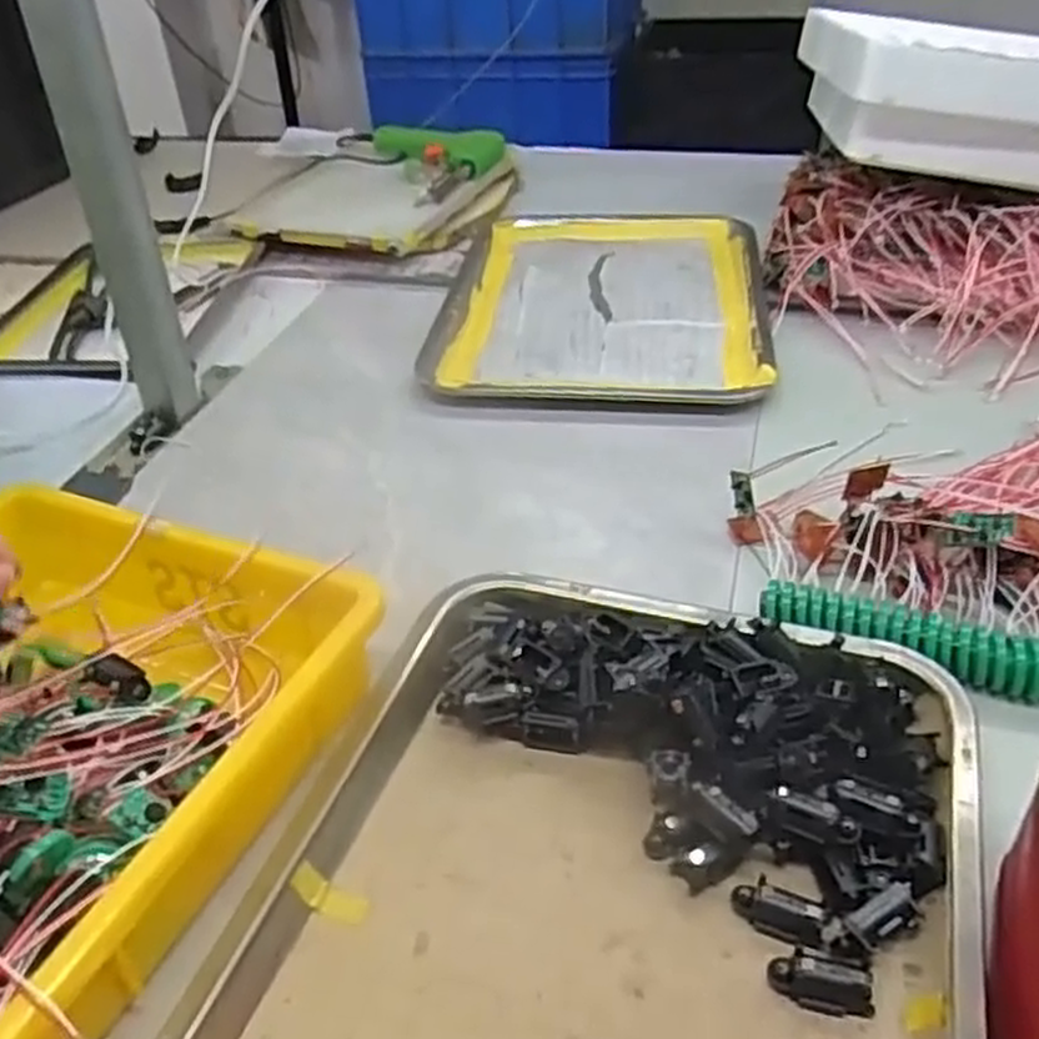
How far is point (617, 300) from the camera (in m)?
0.802
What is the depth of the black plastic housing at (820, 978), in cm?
33.9
